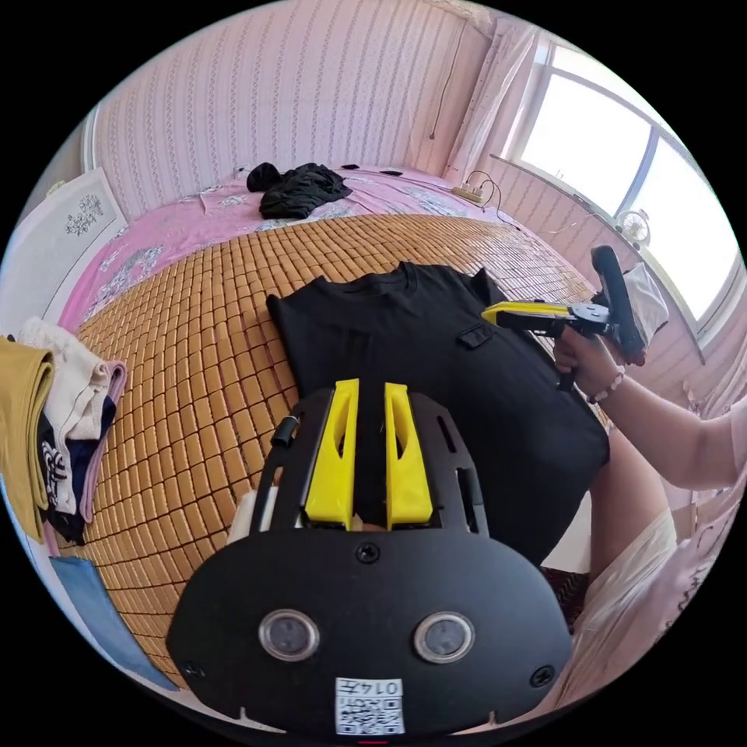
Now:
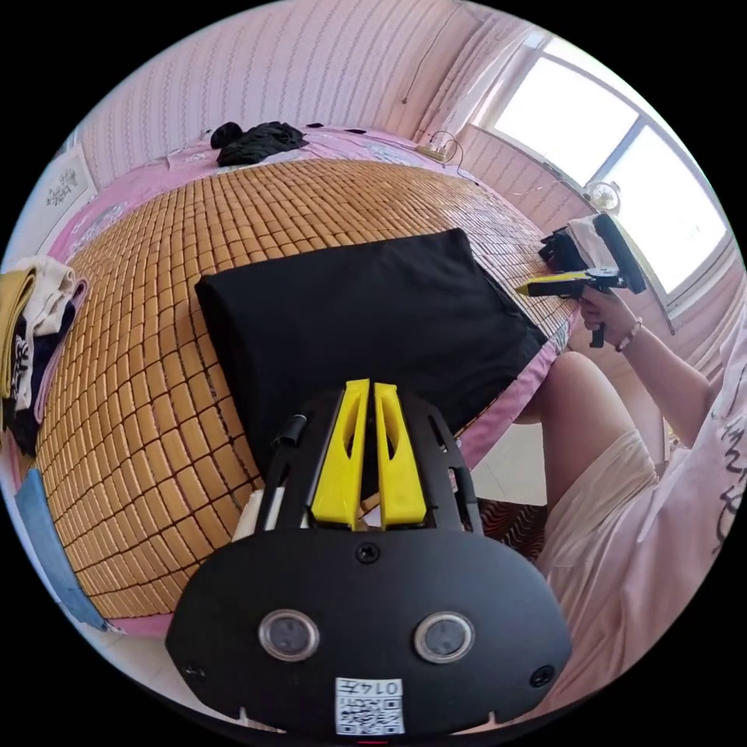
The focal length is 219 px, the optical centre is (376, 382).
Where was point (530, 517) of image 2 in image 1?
[574, 585]
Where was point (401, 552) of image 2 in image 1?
on the gripper
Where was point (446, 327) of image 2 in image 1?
[533, 448]
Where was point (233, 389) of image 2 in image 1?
hidden
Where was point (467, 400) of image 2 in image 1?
[546, 517]
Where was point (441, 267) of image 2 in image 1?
[524, 371]
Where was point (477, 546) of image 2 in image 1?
on the gripper
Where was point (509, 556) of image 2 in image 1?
on the gripper
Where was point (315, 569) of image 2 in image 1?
on the gripper
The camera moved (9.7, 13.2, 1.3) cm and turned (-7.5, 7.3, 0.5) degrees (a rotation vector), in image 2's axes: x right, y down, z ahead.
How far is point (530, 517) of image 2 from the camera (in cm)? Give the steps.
Match in image 1: (574, 585)
Lens distortion: too large to triangulate
Depth by eye ≈ 28.5 cm
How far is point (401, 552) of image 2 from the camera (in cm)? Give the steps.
Match in image 1: it moves with the camera, so can't triangulate
Depth by eye ≈ 4.6 cm
